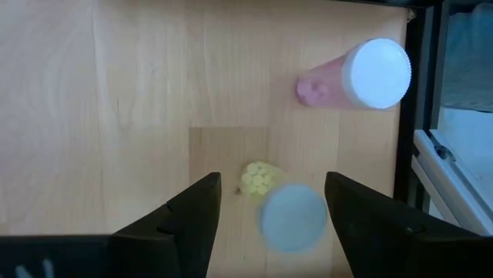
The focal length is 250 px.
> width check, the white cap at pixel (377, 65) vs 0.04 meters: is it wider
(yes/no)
No
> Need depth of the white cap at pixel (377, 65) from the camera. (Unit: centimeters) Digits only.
9.2
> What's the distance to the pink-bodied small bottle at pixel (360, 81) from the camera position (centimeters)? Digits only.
9.2
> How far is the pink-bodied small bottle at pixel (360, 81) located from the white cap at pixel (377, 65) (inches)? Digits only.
0.4
